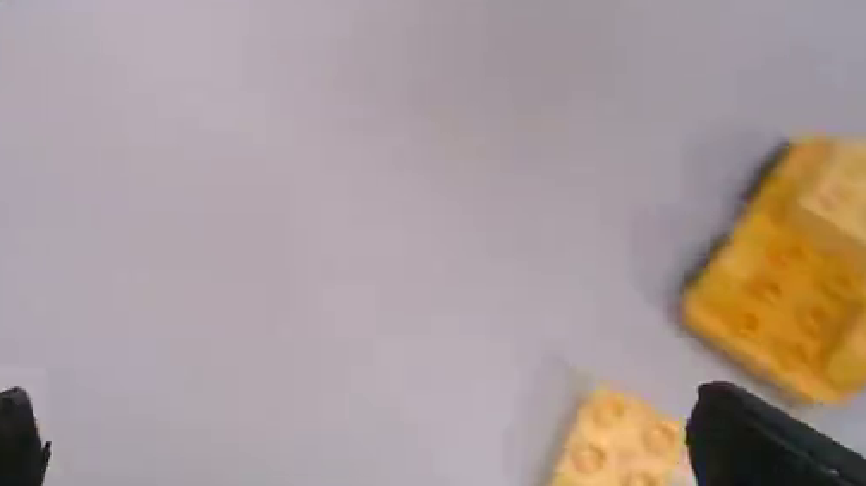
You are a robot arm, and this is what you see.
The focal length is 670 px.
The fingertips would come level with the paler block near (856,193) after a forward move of 13 cm.
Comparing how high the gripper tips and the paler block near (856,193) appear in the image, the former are lower.
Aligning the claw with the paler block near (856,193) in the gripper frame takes 16 cm to the right and 3 cm down.
